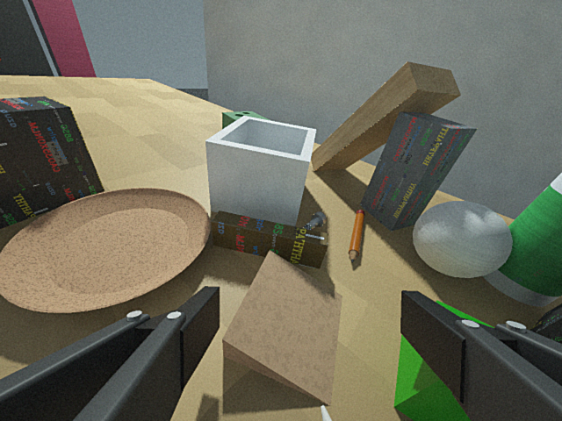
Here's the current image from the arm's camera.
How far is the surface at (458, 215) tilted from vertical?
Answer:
~54 degrees
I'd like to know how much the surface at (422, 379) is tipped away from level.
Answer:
~90 degrees
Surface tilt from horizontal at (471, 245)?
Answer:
~63 degrees
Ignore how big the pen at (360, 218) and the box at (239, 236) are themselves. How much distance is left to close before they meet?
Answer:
~27 mm
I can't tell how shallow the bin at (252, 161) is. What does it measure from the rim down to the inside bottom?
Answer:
~66 mm
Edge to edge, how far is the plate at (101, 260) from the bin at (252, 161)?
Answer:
~12 mm
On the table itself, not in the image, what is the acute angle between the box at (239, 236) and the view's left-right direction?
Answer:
~10 degrees
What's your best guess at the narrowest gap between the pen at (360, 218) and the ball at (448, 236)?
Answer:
~45 mm
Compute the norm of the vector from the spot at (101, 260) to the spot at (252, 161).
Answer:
~136 mm
